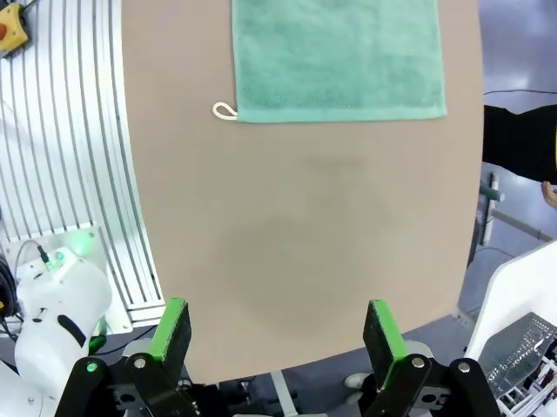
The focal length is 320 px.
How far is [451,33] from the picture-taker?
0.421m

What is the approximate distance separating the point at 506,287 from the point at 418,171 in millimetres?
527

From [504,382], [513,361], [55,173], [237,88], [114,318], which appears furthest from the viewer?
[504,382]

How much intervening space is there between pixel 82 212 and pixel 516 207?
8.345 feet

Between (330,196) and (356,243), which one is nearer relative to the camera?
(330,196)

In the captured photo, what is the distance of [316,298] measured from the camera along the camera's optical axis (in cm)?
51.3

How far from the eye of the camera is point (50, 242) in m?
0.481

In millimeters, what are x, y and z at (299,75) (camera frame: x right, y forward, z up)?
(26, 388, 185)

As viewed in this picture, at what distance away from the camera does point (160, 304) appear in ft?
1.959

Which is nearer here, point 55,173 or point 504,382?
point 55,173

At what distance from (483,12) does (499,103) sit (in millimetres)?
596

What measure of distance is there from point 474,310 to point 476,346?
1718 millimetres

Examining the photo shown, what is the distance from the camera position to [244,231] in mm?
440

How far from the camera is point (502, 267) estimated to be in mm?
669

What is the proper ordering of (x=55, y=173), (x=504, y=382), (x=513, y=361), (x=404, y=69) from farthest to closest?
(x=504, y=382) > (x=513, y=361) > (x=55, y=173) > (x=404, y=69)

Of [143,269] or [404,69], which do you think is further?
[143,269]

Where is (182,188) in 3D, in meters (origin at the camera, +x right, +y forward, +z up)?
(-0.128, 0.398, 0.034)

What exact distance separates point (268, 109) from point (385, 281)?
0.361 meters

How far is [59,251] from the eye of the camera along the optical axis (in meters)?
0.483

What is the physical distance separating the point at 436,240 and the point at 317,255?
247 mm

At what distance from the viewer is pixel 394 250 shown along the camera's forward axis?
1.722 ft

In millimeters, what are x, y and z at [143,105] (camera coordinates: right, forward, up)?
(-170, 350, 136)

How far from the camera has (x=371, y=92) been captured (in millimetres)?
421
